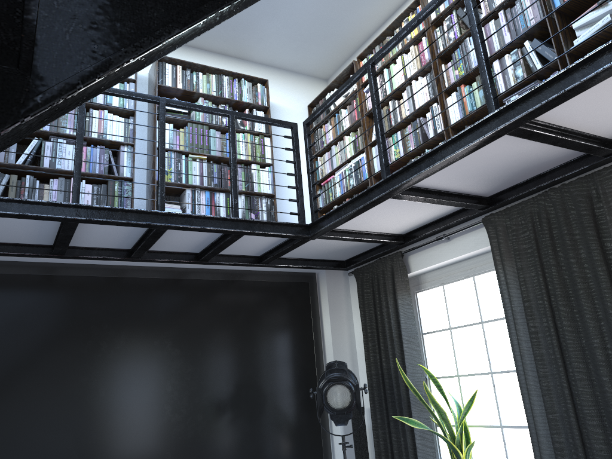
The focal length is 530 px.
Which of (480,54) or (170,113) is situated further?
(170,113)

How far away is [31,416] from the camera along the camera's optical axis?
3.54 meters

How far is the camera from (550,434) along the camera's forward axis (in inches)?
115

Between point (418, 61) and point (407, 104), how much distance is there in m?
0.33

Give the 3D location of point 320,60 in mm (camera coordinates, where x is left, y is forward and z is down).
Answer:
(-148, 5362, -1501)

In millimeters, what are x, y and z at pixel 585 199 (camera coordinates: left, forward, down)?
(-1530, 2900, -49)

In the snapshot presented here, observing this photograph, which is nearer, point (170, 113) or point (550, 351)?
point (550, 351)

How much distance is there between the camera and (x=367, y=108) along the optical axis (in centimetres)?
455

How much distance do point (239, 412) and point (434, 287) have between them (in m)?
1.84

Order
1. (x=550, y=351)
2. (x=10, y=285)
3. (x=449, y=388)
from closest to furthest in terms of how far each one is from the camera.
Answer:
(x=550, y=351) < (x=10, y=285) < (x=449, y=388)

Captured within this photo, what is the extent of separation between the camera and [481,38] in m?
2.58

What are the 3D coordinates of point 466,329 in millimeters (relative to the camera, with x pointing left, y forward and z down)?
(-1176, 3882, 885)

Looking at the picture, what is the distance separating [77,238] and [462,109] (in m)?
2.77

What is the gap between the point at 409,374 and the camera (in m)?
3.98

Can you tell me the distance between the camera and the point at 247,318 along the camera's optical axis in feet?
14.8

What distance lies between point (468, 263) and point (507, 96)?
1.27m

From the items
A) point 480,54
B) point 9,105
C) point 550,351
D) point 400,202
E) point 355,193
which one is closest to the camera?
point 9,105

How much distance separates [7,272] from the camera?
3742 millimetres

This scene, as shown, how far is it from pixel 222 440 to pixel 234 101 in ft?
9.20

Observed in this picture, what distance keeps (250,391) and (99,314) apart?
135cm

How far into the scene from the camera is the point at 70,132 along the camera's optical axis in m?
3.90

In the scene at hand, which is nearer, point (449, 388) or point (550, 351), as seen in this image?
point (550, 351)

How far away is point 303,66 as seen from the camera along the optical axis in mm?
5436
